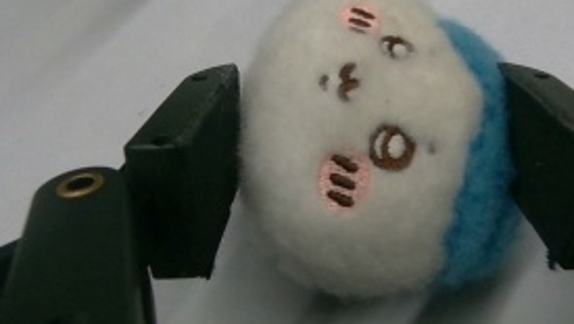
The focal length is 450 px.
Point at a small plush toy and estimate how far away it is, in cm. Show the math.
Pixel: (374, 139)
Endpoints: (242, 141), (505, 109)
Size in the image = √((505 - 242)² + (141 - 109)²) = 265 px
Real size ≈ 5.3 cm
Distance = focal length · real size / size in the image = 450 · 5.3 / 265 = 9.0 cm
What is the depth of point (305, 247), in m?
0.082
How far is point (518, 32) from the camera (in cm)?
11.4
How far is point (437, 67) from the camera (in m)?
0.087
